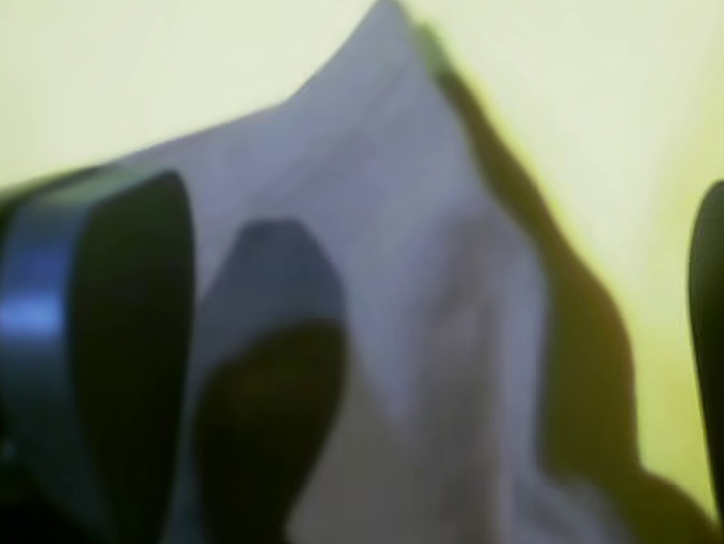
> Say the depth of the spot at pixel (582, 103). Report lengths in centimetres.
Maybe 14.2 cm.
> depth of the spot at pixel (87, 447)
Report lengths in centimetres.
I'd estimate 8.4 cm.
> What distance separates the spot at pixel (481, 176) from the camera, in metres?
Estimated at 0.130 m.
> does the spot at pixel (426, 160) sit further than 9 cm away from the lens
yes
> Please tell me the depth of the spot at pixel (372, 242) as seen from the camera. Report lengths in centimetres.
Around 12.5 cm.
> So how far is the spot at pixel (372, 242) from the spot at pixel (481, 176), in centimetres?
That's roughly 1.9 cm.
